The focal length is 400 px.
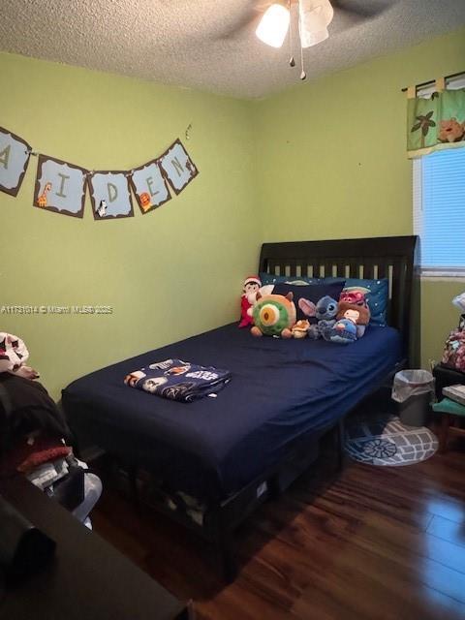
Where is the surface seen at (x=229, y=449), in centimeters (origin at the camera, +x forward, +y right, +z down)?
(152, -1, 53)

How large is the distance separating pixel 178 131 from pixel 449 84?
5.76 feet

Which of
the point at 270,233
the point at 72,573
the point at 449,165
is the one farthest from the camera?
the point at 270,233

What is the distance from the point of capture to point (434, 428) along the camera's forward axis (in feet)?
8.46

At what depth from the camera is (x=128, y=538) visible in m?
1.85

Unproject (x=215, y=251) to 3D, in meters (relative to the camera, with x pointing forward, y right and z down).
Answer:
(3.17, -0.13, -0.47)

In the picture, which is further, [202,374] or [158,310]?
[158,310]

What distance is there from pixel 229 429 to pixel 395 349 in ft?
5.03

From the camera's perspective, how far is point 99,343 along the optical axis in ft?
8.20

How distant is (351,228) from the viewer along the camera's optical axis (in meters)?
3.04

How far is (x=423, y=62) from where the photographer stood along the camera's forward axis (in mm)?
2510

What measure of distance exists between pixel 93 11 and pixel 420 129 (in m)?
1.99

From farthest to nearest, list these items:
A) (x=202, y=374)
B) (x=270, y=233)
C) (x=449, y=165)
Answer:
(x=270, y=233)
(x=449, y=165)
(x=202, y=374)

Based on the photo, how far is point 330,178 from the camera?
307cm

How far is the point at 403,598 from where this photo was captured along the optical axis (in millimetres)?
1452

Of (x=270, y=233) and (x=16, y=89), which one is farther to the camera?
(x=270, y=233)

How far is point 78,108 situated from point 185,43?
715mm

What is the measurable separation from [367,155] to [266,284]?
1199 millimetres

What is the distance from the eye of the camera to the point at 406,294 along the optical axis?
273cm

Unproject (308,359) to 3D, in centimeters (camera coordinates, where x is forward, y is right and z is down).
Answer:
(226, 43, 28)

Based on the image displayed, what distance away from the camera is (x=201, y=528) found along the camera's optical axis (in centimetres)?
166

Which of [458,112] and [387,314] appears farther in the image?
[387,314]

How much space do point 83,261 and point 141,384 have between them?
2.92 feet
